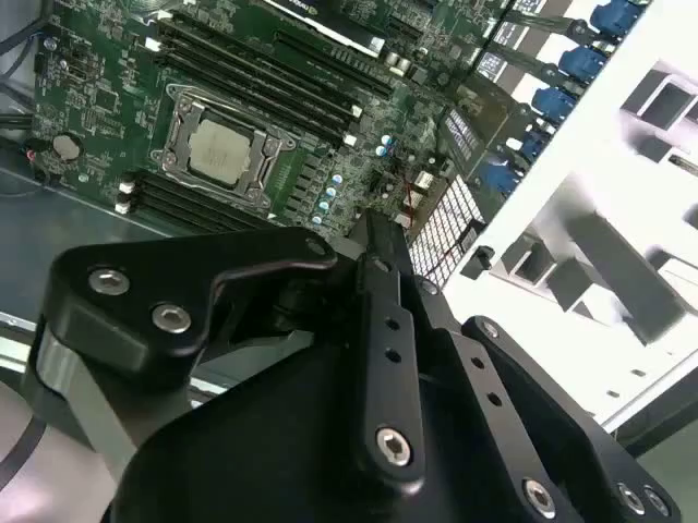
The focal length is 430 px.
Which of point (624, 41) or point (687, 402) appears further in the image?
point (687, 402)

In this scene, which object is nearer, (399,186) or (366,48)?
(366,48)

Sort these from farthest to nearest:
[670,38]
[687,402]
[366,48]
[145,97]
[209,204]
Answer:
[687,402]
[209,204]
[145,97]
[366,48]
[670,38]

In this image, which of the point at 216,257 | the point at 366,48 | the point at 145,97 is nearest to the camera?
the point at 216,257

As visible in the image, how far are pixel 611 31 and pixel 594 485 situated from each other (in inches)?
7.29

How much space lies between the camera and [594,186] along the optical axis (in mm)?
359

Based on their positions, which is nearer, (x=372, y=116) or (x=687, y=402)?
(x=372, y=116)

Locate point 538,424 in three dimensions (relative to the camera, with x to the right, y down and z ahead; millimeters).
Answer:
(44, 38, 99)

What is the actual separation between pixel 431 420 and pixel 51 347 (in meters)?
0.069

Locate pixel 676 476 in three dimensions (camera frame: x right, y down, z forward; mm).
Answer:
(1296, 858, 1682)

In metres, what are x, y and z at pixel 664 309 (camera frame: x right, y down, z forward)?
(0.201, 0.032, 0.270)

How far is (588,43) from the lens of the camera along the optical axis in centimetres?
19.3

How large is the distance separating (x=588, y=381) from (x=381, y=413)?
515mm

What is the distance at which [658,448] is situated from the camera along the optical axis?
177.4cm

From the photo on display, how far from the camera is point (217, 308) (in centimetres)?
9.0

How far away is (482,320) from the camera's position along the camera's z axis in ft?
0.396

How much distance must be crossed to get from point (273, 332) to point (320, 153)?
0.256 metres

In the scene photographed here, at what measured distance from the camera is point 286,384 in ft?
0.248

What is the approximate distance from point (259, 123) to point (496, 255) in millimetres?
210

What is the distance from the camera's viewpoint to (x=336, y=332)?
105 mm

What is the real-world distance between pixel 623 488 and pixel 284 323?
0.078 meters

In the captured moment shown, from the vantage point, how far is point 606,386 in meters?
0.493

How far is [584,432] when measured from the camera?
9.0 centimetres
